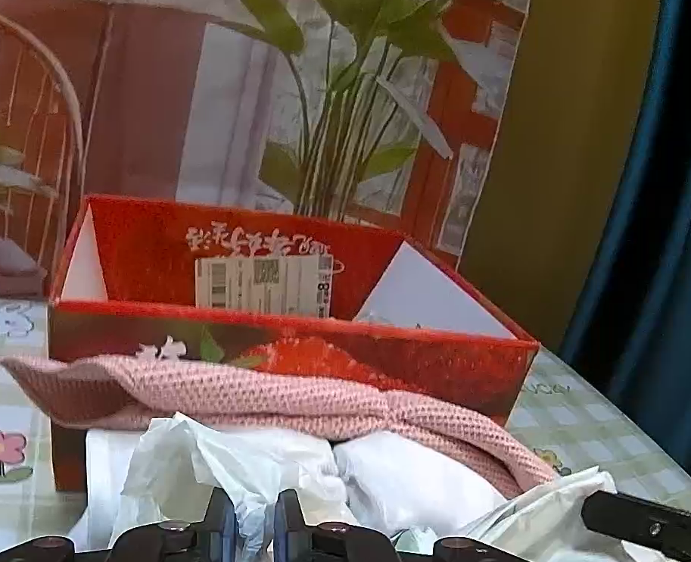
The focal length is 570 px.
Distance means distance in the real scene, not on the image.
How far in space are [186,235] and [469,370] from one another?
10.82 inches

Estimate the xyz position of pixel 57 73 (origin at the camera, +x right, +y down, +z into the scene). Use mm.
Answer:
(-307, -244, 542)

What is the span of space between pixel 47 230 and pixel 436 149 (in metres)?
0.49

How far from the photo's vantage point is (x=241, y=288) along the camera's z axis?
0.52 m

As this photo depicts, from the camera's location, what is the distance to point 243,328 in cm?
29.1

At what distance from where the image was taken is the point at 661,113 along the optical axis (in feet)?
2.51

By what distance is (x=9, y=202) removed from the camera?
1.884 ft

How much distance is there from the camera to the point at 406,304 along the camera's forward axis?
51.1 centimetres

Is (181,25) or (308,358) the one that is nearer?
(308,358)

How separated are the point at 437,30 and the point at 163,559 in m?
0.69

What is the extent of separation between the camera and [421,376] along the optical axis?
0.34 meters

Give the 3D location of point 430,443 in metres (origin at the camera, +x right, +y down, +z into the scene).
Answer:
(0.049, 0.089, 0.306)

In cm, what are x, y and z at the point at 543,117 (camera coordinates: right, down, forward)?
(28.7, -23.9, 75.4)

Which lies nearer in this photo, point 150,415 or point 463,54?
point 150,415

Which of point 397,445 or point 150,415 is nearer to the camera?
point 150,415

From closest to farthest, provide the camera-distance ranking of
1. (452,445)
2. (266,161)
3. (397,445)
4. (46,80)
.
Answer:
(397,445)
(452,445)
(46,80)
(266,161)

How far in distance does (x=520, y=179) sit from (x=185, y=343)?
0.63 m

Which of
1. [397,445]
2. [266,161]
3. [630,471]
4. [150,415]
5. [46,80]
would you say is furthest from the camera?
[266,161]

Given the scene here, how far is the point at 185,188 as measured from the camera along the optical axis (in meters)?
0.64

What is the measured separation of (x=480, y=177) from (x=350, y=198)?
188 millimetres

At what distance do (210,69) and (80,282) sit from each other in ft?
1.15

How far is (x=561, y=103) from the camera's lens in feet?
2.49

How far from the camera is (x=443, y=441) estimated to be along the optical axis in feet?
1.02
